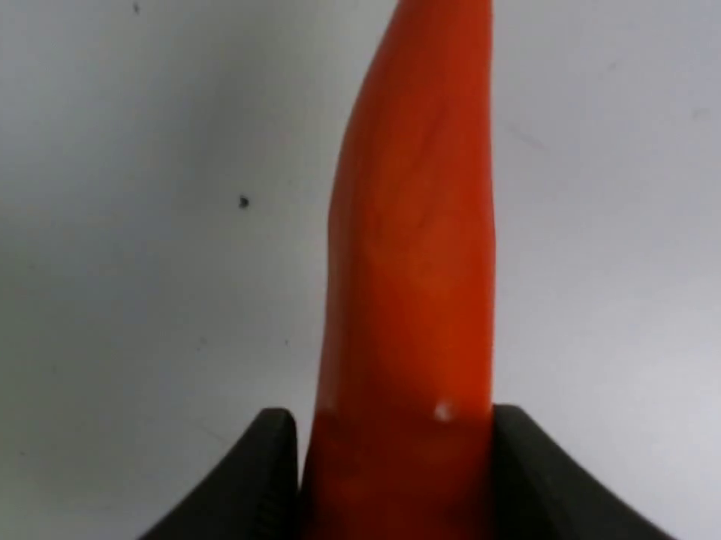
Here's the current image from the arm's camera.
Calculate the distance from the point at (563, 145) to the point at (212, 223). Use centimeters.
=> Around 7.6 cm, point to point.
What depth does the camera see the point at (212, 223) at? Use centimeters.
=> 13.9 cm or so.
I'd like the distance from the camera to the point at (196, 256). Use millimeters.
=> The point at (196, 256) sits about 140 mm away.
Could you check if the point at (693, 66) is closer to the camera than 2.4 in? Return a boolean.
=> false
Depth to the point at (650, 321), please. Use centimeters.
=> The camera is 15.5 cm from the point at (650, 321).
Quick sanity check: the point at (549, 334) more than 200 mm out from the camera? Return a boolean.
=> false
